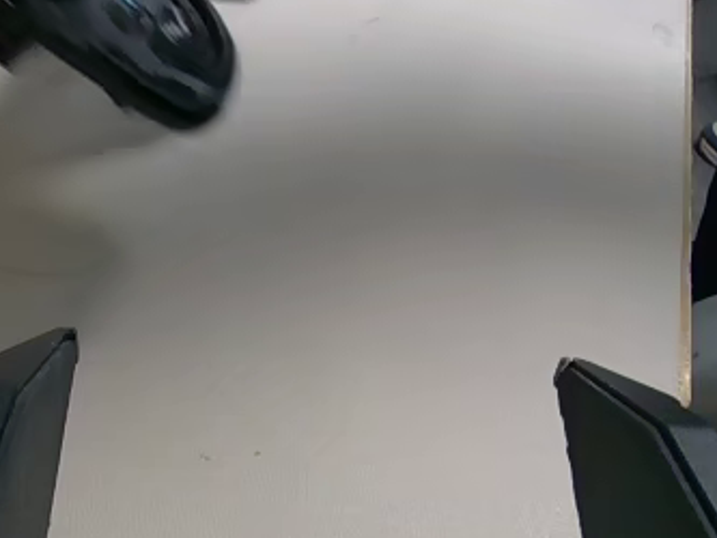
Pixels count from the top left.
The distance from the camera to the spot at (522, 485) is 7.7 inches.
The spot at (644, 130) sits 12.2 inches from the camera.
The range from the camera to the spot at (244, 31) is 11.5 inches.
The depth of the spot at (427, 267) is 9.2 inches.
